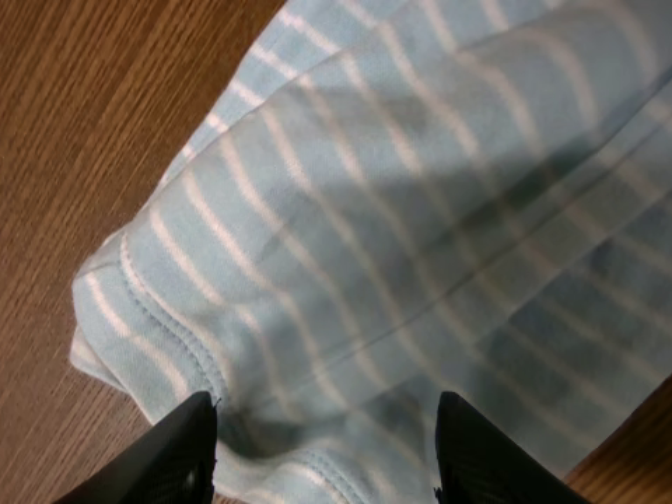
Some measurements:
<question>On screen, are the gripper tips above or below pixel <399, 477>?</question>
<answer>above</answer>
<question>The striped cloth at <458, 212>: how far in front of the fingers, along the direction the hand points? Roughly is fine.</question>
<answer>2 centimeters</answer>
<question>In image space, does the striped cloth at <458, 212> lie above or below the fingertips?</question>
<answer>above</answer>
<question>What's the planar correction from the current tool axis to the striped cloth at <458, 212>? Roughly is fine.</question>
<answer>right by 3 centimeters, up by 4 centimeters</answer>
